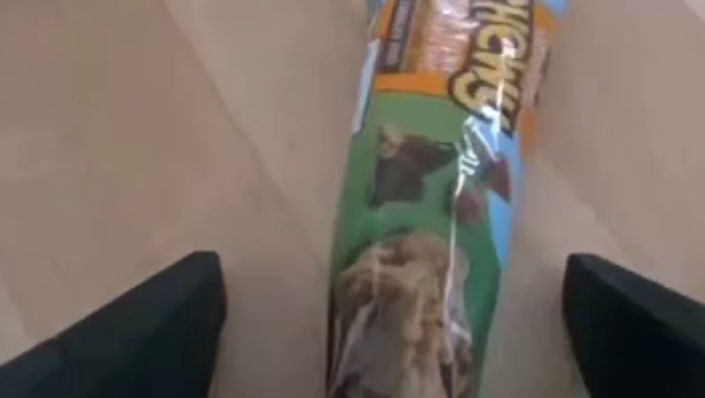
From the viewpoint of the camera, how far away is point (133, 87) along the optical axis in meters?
0.112

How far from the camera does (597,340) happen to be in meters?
0.097

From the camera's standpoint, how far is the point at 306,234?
0.104 metres

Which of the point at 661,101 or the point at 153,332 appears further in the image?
the point at 661,101

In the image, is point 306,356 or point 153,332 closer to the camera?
point 153,332

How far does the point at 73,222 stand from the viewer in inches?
4.06

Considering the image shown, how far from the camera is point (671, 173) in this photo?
0.110 metres

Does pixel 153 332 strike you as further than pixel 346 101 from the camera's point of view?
No

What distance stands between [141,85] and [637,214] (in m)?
0.087

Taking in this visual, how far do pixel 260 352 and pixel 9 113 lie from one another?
60 millimetres

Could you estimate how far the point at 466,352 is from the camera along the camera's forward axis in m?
0.081

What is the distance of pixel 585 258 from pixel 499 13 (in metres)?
0.039

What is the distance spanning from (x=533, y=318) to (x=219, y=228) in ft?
0.167

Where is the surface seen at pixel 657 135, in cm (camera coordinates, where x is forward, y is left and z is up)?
(11.2, -5.3, 1.1)

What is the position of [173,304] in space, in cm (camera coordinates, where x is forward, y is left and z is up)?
(8.2, 2.3, -1.3)

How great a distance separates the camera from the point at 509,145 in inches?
3.59

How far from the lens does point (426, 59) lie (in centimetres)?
9.3

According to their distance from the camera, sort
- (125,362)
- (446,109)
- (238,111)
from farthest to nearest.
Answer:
(238,111)
(446,109)
(125,362)

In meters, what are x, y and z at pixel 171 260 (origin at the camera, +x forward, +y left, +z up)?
(0.101, 0.028, -0.010)

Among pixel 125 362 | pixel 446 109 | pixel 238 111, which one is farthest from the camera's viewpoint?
pixel 238 111

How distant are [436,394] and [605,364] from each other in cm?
3.2

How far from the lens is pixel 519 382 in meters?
0.097

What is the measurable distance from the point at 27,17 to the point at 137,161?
0.123 feet
